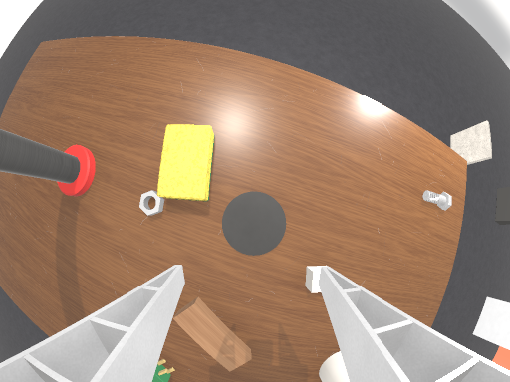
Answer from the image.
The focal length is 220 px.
(1) How far must the end effector move forward until its tips are level with the plug?
Solution: 10.7 centimeters
(2) Between the sponge @ column 186, row 162 and the bolt, which sits closer to the tool tip?
Solution: the sponge
(3) how far is the block @ column 212, row 334 off the gripper centerline, left or right?
Solution: left by 5.8 centimeters
(4) If I want the jaws centered on the spot at column 229, row 102 vertically in the wrist view, how far up or down do I go?
Solution: up by 11.8 centimeters
(5) left or right for the plug
Solution: left
